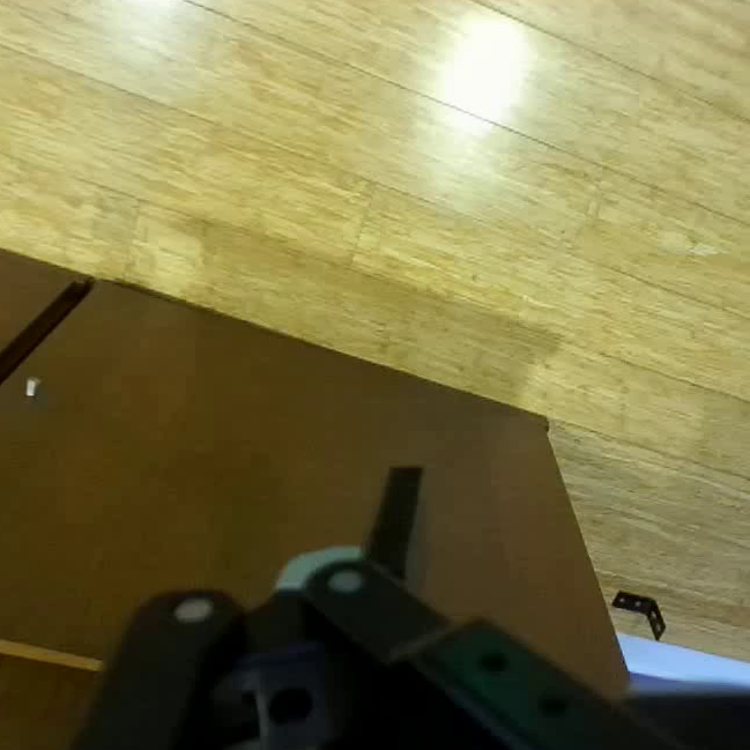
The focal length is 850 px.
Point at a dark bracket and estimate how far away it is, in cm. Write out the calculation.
Position in the image: (651, 609)
Endpoints: (619, 591), (664, 627)
Size in pixels = sqrt((664 - 619)**2 + (627 - 591)**2) = 58 px
Real size ~ 12.4 cm
Depth = focal length * real size / size in pixels = 850 * 12.4 / 58 = 181.7 cm
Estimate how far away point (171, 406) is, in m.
1.022
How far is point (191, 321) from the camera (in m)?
1.253
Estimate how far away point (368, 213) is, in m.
1.280
